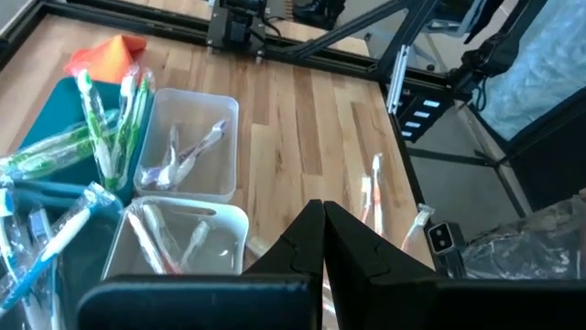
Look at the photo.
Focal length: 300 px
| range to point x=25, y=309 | 288 mm. |
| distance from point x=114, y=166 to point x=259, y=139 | 236 mm. |
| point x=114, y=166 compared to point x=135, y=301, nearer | Point x=135, y=301. |
